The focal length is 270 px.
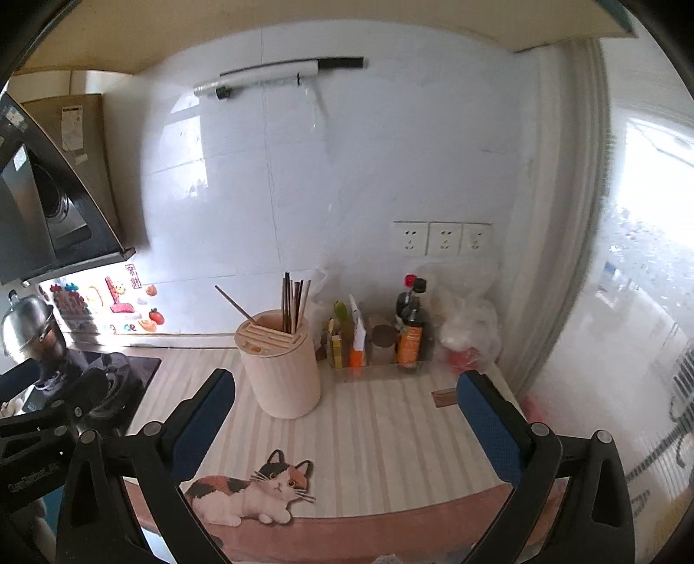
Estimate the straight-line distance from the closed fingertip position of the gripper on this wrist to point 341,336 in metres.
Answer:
0.484

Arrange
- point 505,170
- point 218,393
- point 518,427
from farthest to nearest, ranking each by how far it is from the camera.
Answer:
point 505,170
point 218,393
point 518,427

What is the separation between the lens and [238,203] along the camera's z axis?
21.01 inches

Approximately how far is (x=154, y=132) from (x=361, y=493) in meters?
0.877

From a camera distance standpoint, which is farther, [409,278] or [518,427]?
[409,278]

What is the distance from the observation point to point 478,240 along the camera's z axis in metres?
0.614

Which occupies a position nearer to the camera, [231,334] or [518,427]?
[518,427]

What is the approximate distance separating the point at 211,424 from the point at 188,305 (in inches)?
27.96

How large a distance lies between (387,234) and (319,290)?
0.205 metres

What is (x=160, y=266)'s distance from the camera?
0.594 meters

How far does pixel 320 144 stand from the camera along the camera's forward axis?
1.579ft

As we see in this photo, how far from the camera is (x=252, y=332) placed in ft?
1.601

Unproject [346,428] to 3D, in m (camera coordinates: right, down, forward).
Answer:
(-0.001, 0.288, 0.520)

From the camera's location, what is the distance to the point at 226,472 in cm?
41.2

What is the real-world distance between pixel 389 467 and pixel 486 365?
1.157 ft

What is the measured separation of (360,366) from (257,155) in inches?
20.76

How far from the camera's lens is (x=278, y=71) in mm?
355

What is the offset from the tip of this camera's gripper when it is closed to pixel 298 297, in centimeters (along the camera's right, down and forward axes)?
(-9.2, -3.0, 36.5)

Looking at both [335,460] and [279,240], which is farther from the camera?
[279,240]

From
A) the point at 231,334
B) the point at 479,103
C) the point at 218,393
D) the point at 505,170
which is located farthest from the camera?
the point at 231,334

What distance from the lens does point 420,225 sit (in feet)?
1.938

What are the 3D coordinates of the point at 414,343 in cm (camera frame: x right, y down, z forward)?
(15.3, 11.3, 59.2)

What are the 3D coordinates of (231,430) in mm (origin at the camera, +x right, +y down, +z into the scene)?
(-261, 307, 502)

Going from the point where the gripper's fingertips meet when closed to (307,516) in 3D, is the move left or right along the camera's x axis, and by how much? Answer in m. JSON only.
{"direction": "left", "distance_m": 0.073}

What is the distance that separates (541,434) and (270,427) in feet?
1.871

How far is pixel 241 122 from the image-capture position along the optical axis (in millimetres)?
437

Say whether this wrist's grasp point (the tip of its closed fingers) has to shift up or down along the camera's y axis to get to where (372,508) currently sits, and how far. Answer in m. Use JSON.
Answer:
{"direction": "down", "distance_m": 0.348}
